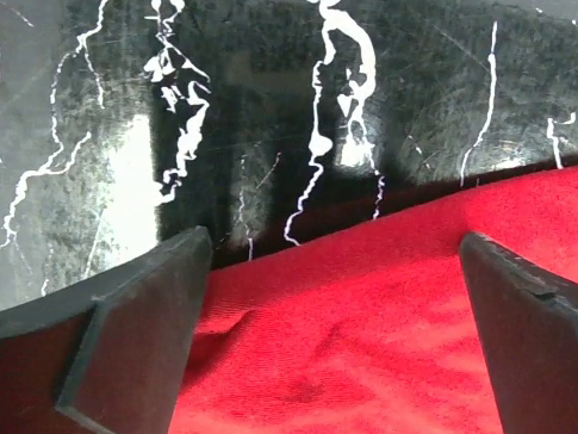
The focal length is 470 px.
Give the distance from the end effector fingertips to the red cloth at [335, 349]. 4.1 centimeters
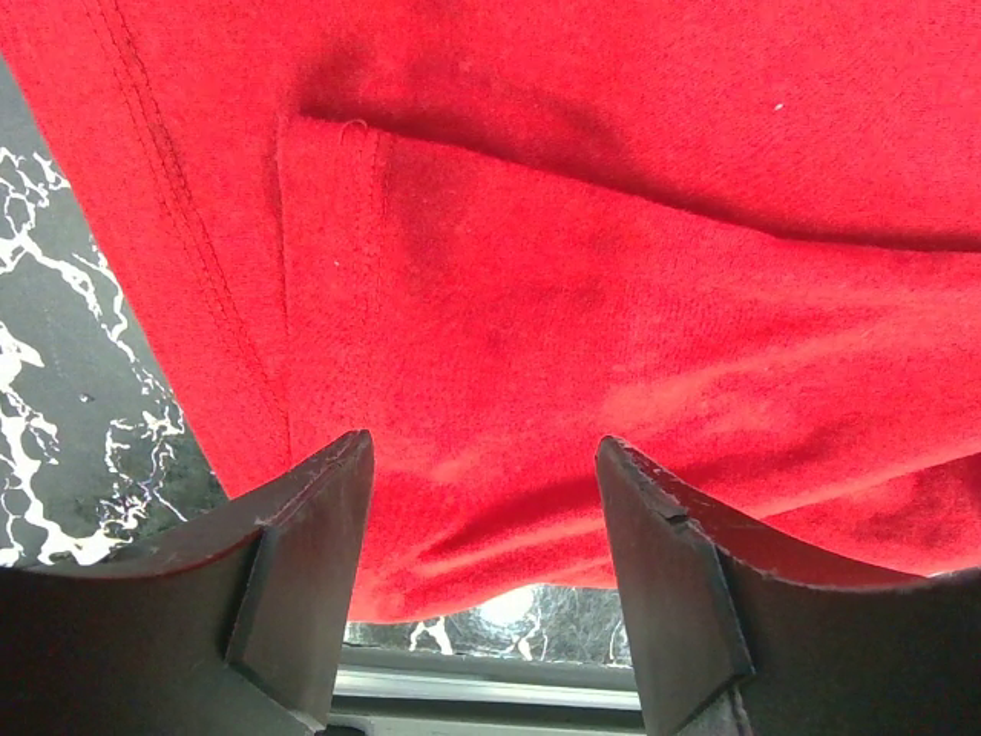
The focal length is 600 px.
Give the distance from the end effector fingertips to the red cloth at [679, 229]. 7.6 centimeters
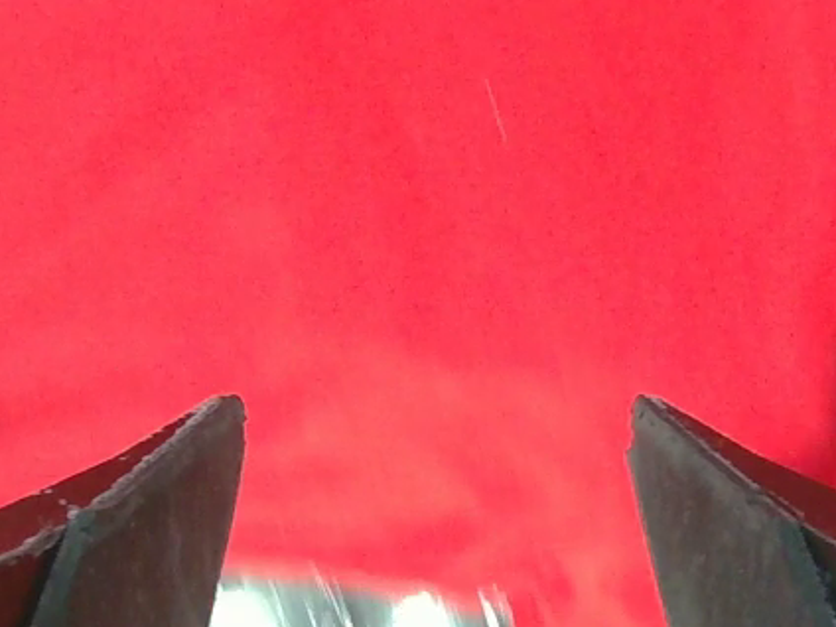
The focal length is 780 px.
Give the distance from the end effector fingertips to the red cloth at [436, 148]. 13.3 centimeters
